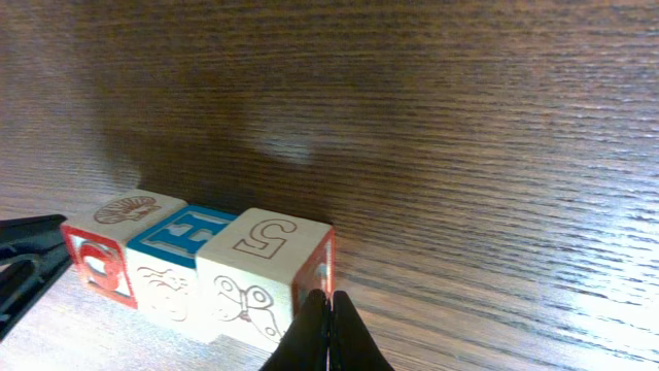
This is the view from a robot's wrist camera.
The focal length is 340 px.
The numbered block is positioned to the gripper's left.
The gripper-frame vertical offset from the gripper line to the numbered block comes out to 14 millimeters up.
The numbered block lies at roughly 87 millimeters from the camera.
